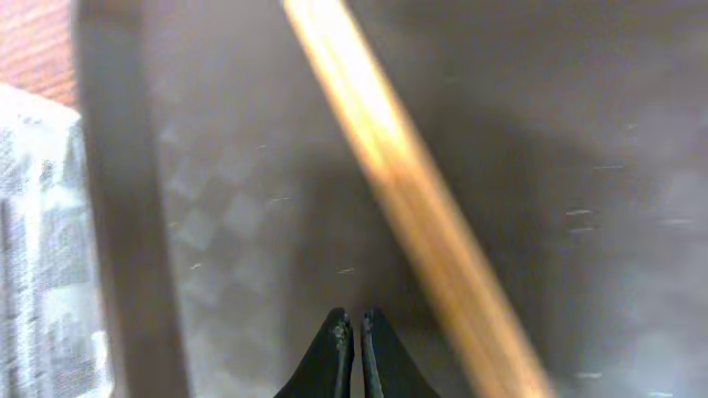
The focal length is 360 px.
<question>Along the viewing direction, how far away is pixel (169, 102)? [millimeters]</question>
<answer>126</answer>
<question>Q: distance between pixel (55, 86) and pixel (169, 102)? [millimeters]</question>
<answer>60</answer>
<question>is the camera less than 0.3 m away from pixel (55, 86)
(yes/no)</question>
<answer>yes</answer>
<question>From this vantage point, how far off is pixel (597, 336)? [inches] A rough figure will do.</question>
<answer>3</answer>
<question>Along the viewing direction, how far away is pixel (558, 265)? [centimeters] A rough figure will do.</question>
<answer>9</answer>
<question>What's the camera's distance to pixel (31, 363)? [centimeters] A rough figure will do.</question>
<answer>10</answer>
